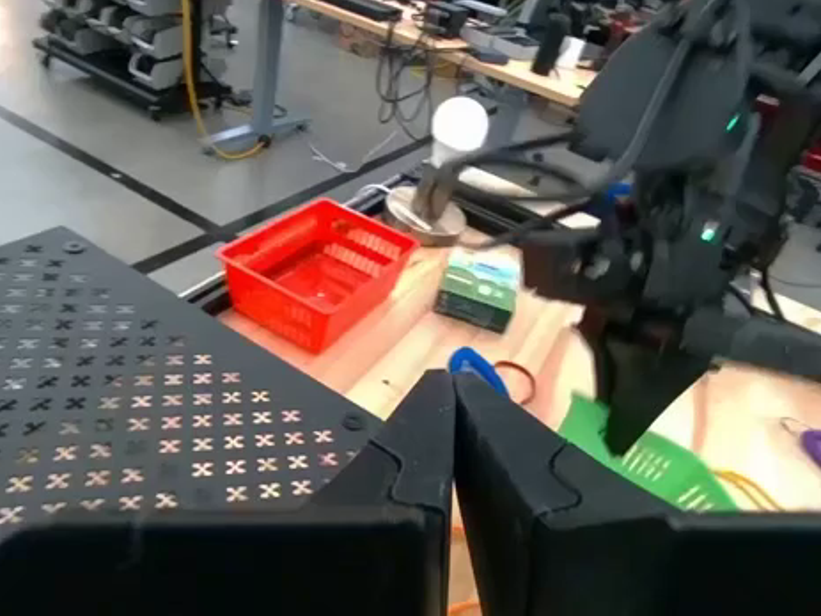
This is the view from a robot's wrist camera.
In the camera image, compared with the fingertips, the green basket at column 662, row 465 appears lower.
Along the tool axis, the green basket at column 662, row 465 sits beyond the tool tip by 24.2 cm.
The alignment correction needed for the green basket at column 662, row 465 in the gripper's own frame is 17.3 cm right and 18.9 cm down.
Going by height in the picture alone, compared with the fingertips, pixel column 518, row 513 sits lower.
